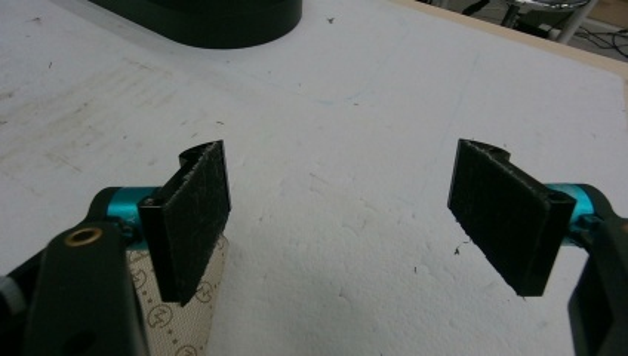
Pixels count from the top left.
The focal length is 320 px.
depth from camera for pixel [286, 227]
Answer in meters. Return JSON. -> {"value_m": 0.174}
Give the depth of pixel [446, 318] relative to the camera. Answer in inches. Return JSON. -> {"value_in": 5.9}
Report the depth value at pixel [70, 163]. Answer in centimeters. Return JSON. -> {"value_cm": 19.3}
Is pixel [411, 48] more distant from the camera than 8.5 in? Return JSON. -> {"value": true}
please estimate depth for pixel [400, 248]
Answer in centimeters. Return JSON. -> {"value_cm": 17.0}
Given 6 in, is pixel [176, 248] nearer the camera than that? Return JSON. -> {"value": true}
